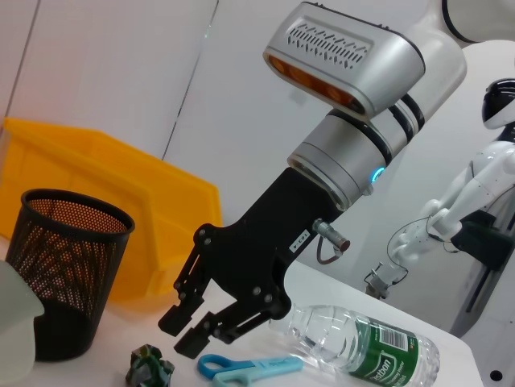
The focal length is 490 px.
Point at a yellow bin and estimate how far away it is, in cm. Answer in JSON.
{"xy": [169, 201], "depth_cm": 57.0}
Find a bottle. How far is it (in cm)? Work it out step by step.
Position in the image: (381, 354)
Opposite edges: (345, 372), (365, 316)
Apparent size = √((365 − 345)² + (372 − 316)²) = 59 px
True size ≈ 6.0 cm
Distance from the camera = focal length × true size / apparent size = 490 × 6.0 / 59 = 49.8 cm
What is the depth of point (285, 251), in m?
0.336
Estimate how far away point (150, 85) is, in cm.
78.4
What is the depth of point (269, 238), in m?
0.337
